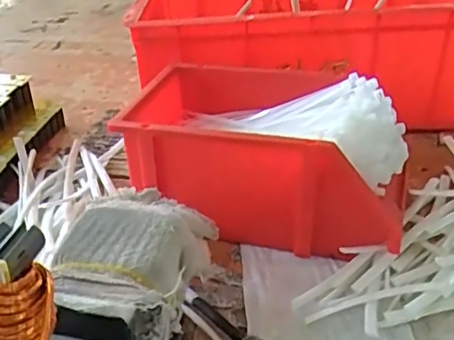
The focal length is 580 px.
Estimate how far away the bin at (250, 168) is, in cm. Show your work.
Endpoints: (127, 159), (405, 172)
Actual span ≈ 25.8 cm
Span in pixels = √((405 - 127)² + (172 - 159)²) = 278 px
Distance = focal length · actual span / span in pixels = 580 · 25.8 / 278 = 53.8 cm
